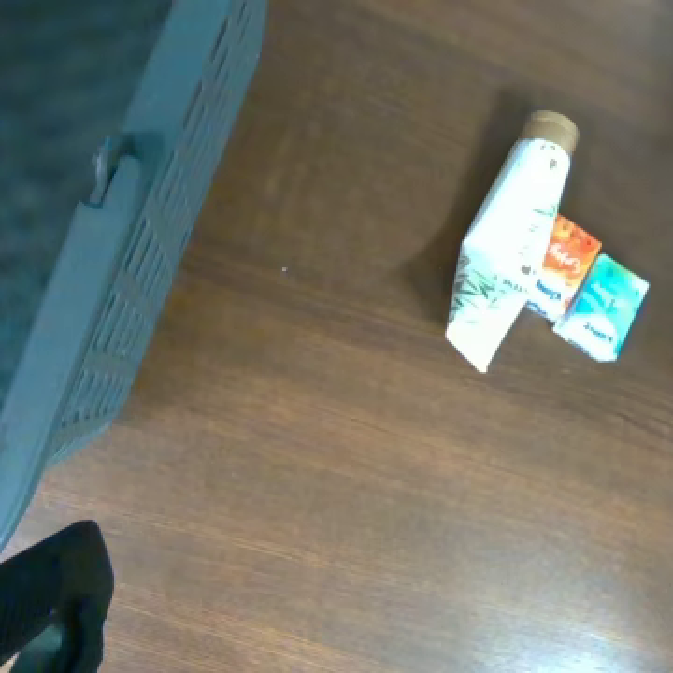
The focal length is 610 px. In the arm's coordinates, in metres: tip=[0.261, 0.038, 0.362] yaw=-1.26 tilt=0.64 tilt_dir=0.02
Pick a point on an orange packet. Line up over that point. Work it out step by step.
Orange packet: at (571, 255)
Where the gripper would land: (308, 455)
Error right in the picture ≈ 0.205 m
Error up in the picture ≈ 0.160 m
Picture right, in the arm's axes = (cos(yaw), sin(yaw)) = (cos(-1.26), sin(-1.26)) = (0.306, -0.952)
Picture up, in the arm's axes = (-sin(yaw), cos(yaw)) = (0.952, 0.306)
Move = error right · picture right + error up · picture up = 0.205 · (0.306, -0.952) + 0.160 · (0.952, 0.306) = (0.215, -0.146) m
Target = tip + move = (0.261, 0.038) + (0.215, -0.146) = (0.476, -0.108) m
Distance to move = √(0.215² + (-0.146)²) = 0.260 m
Already lined up (within 0.02 m)? 0.260 ≥ 0.02, so no
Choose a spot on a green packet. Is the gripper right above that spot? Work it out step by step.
Green packet: at (595, 324)
Where the gripper would land: (308, 455)
Error right in the picture ≈ 0.222 m
Error up in the picture ≈ 0.104 m
Picture right, in the arm's axes = (cos(yaw), sin(yaw)) = (cos(-1.26), sin(-1.26)) = (0.306, -0.952)
Picture up, in the arm's axes = (-sin(yaw), cos(yaw)) = (0.952, 0.306)
Move = error right · picture right + error up · picture up = 0.222 · (0.306, -0.952) + 0.104 · (0.952, 0.306) = (0.167, -0.180) m
Target = tip + move = (0.261, 0.038) + (0.167, -0.180) = (0.428, -0.142) m
Distance to move = √(0.167² + (-0.180)²) = 0.246 m
Lined up (within 0.02 m)? 0.246 ≥ 0.02, so no
